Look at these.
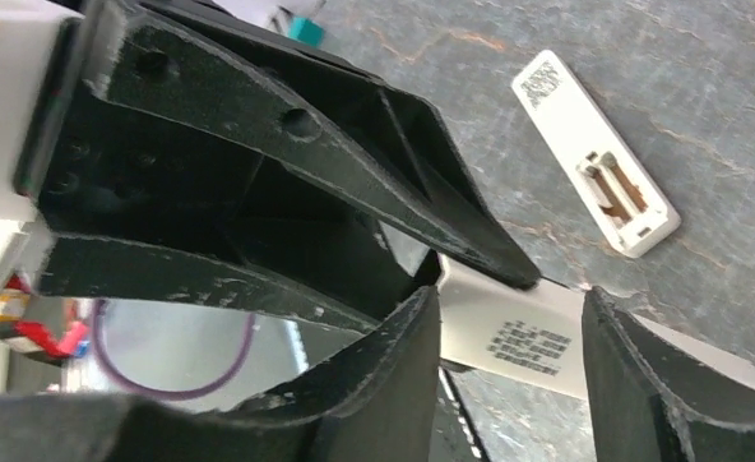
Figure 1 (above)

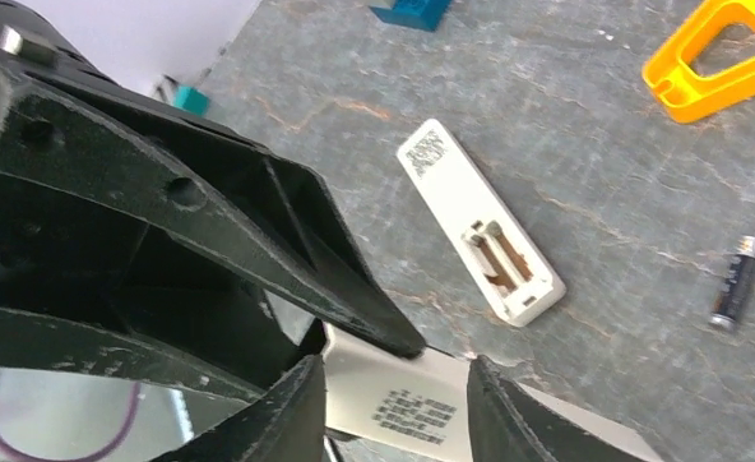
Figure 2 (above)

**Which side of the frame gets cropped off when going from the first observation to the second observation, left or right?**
left

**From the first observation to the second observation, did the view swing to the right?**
yes

